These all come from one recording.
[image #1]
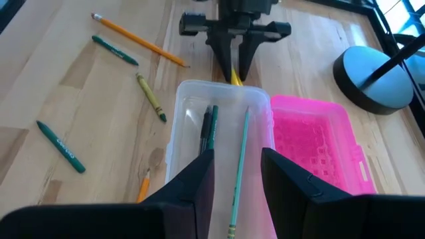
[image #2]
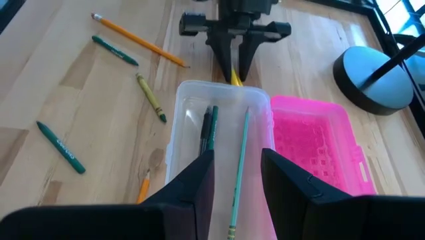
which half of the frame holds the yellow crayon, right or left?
Left
